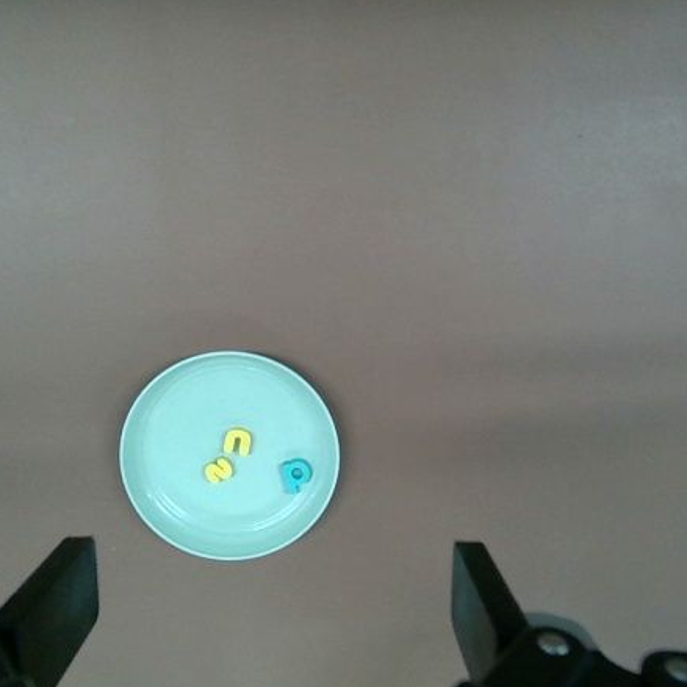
Q: Edge to edge, how wide is the round mint-green plate at [224, 496]? Tell me briefly.
A: 19.6cm, roughly.
